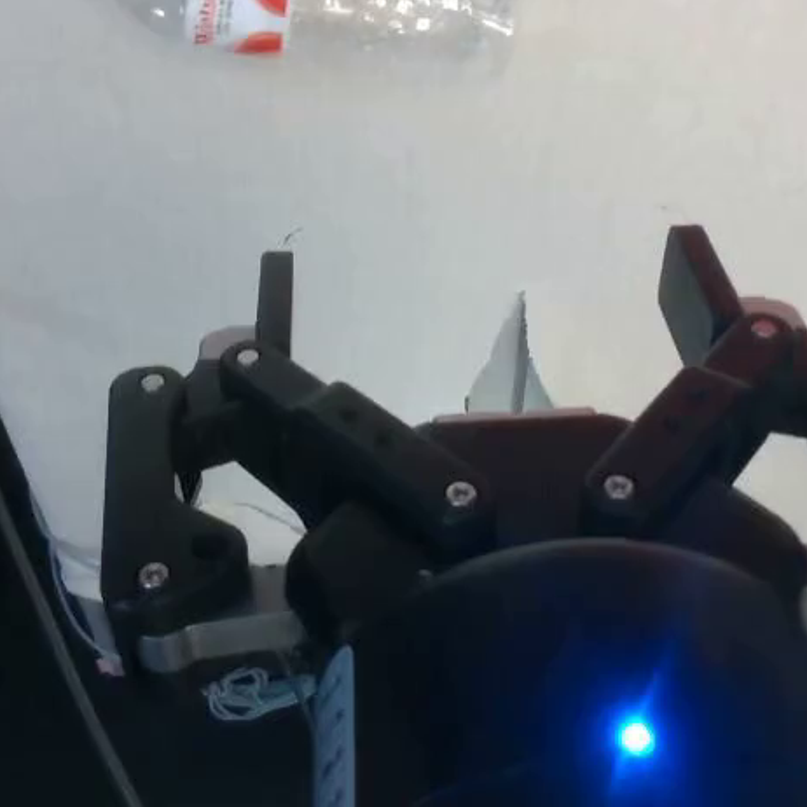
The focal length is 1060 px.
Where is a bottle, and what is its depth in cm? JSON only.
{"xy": [243, 11], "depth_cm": 49.0}
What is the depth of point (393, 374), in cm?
75.0
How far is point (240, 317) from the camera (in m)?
0.710
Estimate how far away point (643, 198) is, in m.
0.637
